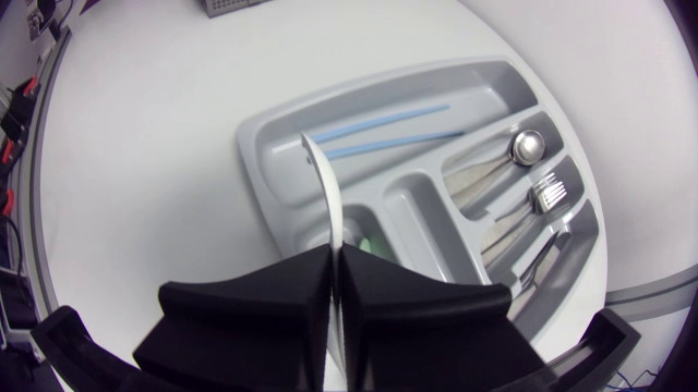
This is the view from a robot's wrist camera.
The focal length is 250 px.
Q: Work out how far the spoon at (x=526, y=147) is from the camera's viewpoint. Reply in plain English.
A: Measured from the camera, the spoon at (x=526, y=147) is 24.5 cm away.
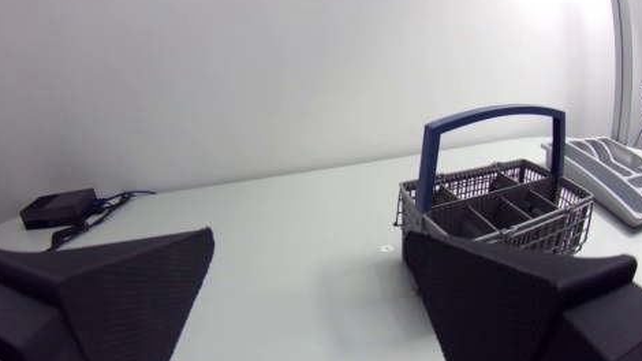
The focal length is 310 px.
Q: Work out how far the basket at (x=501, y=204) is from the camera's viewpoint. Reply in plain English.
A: Measured from the camera, the basket at (x=501, y=204) is 34.2 cm away.
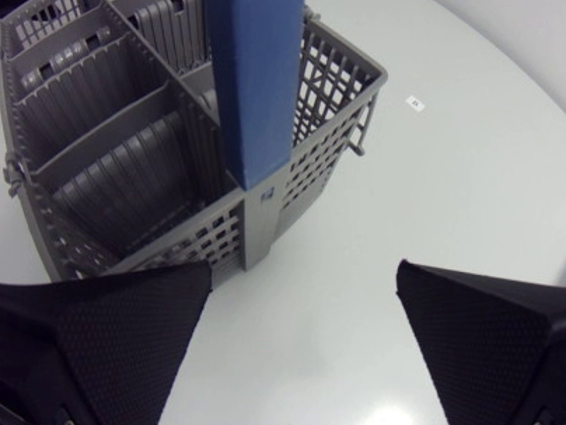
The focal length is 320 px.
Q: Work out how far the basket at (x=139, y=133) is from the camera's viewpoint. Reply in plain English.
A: Measured from the camera, the basket at (x=139, y=133) is 15.0 cm away.
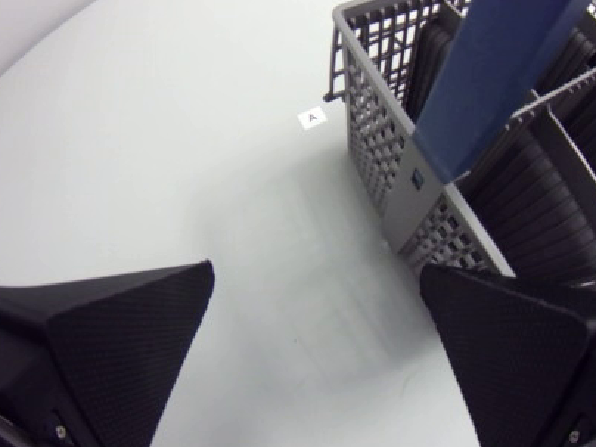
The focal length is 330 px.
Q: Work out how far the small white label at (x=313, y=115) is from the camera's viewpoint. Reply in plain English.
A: Measured from the camera, the small white label at (x=313, y=115) is 23.6 cm away.
